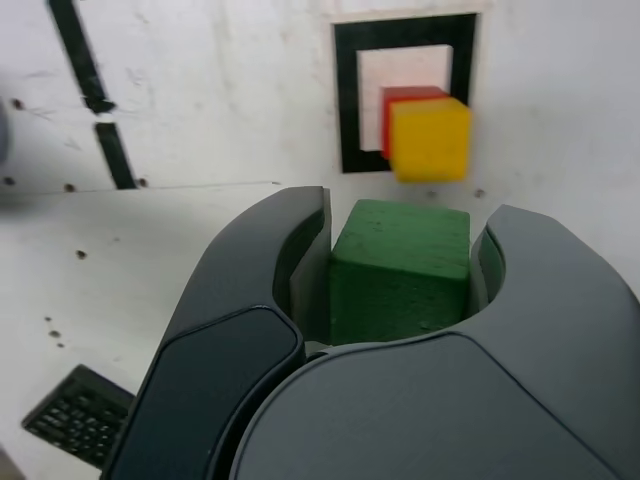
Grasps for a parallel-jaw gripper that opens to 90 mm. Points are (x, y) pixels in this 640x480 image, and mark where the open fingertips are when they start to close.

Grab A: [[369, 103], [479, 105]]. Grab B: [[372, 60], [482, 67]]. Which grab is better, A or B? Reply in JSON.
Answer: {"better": "A", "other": "misses"}

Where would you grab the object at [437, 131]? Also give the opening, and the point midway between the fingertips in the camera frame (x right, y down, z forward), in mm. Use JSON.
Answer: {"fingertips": [[371, 135], [474, 131]], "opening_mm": 63, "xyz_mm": [66, -67, 242]}

